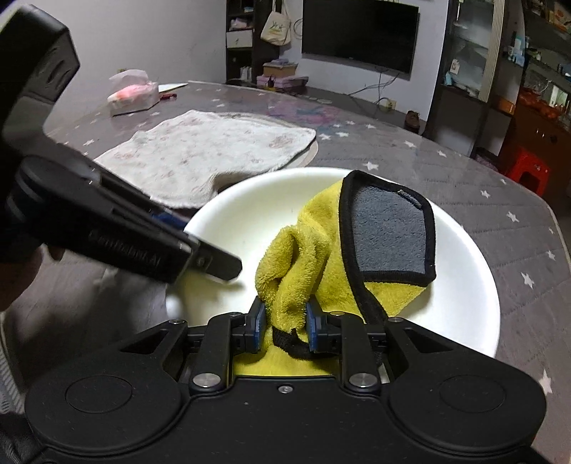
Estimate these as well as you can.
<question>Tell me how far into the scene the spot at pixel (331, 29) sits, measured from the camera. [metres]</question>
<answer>1.783 m.</answer>
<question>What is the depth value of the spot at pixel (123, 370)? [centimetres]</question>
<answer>The camera is 5.2 cm from the spot at pixel (123, 370).</answer>
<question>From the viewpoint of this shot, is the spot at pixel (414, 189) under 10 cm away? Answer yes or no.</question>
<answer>No</answer>
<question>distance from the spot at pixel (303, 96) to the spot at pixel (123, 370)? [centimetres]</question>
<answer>Close to 228.3 cm.</answer>
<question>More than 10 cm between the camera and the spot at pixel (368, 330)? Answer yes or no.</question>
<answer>No</answer>
